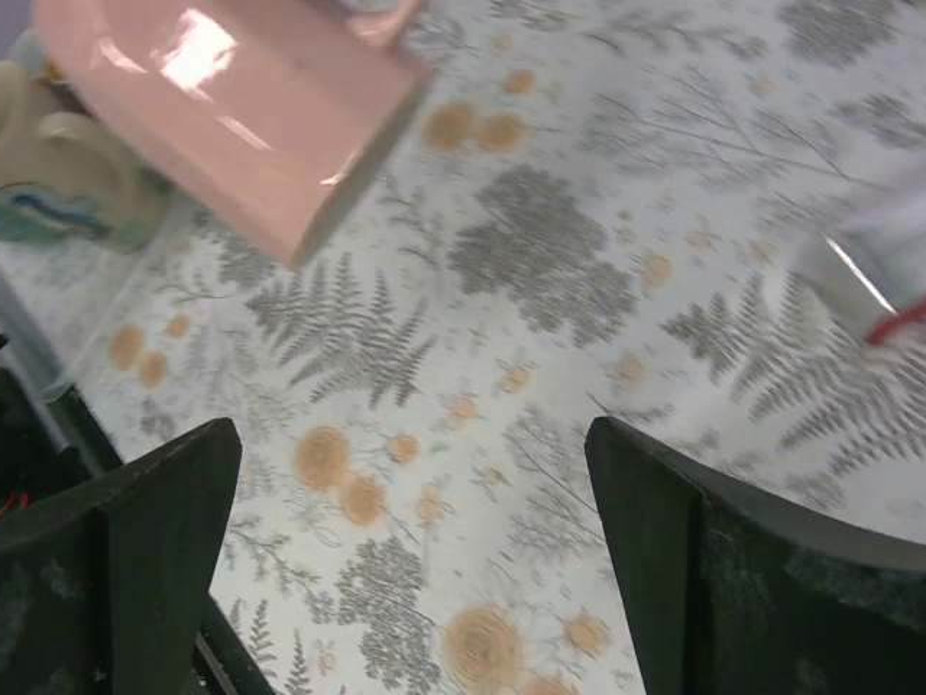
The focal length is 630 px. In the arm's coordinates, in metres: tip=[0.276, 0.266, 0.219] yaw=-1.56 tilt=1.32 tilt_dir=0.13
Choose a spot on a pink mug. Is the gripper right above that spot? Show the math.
Pink mug: pixel (258, 93)
Where the gripper would land: (578, 538)
Offset right in the picture ≈ -0.033 m
Offset up in the picture ≈ 0.093 m
Picture right, in the arm's axes = (cos(yaw), sin(yaw)) = (cos(-1.56), sin(-1.56)) = (0.011, -1.000)
Picture up, in the arm's axes = (-sin(yaw), cos(yaw)) = (1.000, 0.011)
Move = offset right · picture right + offset up · picture up = -0.033 · (0.011, -1.000) + 0.093 · (1.000, 0.011) = (0.093, 0.034) m
Target = tip + move = (0.276, 0.266) + (0.093, 0.034) = (0.369, 0.300) m
Length of the move = √(0.093² + 0.034²) = 0.099 m
Lined up (within 0.02 m)? 0.099 ≥ 0.02, so no
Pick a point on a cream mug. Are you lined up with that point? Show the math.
Cream mug: pixel (19, 151)
Where the gripper would land: (578, 538)
Offset right in the picture ≈ -0.312 m
Offset up in the picture ≈ 0.247 m
Picture right, in the arm's axes = (cos(yaw), sin(yaw)) = (cos(-1.56), sin(-1.56)) = (0.011, -1.000)
Picture up, in the arm's axes = (-sin(yaw), cos(yaw)) = (1.000, 0.011)
Move = offset right · picture right + offset up · picture up = -0.312 · (0.011, -1.000) + 0.247 · (1.000, 0.011) = (0.244, 0.315) m
Target = tip + move = (0.276, 0.266) + (0.244, 0.315) = (0.520, 0.581) m
Length of the move = √(0.244² + 0.315²) = 0.398 m
Lined up (within 0.02 m)? 0.398 ≥ 0.02, so no
